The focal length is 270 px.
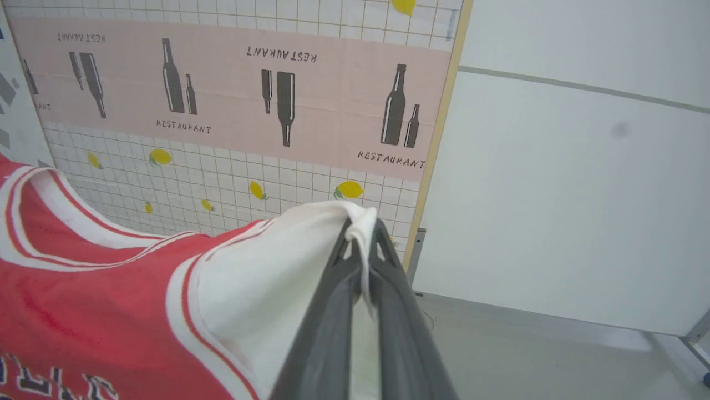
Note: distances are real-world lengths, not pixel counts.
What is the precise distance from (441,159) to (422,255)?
1.217ft

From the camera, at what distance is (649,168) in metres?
0.761

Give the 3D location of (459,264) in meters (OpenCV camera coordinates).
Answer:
(0.379, 0.240, 1.010)

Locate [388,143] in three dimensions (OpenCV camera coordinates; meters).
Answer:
(0.081, -0.139, 0.689)

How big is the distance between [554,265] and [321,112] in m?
0.937

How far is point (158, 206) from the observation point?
909 mm

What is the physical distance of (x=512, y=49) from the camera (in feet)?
2.299

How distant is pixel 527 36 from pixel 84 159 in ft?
4.568

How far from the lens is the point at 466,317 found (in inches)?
42.96

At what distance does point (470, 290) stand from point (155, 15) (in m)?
1.296

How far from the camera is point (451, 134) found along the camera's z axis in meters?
0.821

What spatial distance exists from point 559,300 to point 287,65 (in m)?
1.208

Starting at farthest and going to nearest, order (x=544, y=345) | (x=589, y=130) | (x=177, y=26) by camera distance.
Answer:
(x=544, y=345), (x=589, y=130), (x=177, y=26)

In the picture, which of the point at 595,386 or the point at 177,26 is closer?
the point at 177,26

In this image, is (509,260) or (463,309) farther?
(463,309)

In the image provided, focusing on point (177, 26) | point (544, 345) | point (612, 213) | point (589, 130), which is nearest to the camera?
point (177, 26)

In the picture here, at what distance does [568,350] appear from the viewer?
3.283 feet

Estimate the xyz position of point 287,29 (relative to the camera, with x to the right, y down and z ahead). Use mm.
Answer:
(-158, -386, 616)

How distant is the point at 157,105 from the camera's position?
0.747 metres

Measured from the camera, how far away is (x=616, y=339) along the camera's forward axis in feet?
3.439

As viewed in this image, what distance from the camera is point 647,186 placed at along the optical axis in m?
0.784

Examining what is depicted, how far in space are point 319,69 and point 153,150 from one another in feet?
1.898

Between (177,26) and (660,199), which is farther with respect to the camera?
(660,199)
